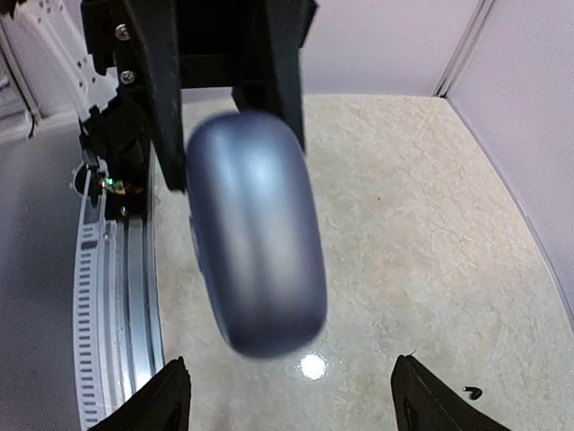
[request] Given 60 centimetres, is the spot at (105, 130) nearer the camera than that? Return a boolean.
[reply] true
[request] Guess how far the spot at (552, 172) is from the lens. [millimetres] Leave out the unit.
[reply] 478
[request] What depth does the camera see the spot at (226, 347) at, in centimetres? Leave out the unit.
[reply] 36
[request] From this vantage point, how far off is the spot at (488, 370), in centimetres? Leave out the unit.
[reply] 37
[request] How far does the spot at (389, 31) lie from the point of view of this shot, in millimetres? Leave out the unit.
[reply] 587
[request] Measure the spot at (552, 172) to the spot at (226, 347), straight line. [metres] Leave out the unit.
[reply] 0.68
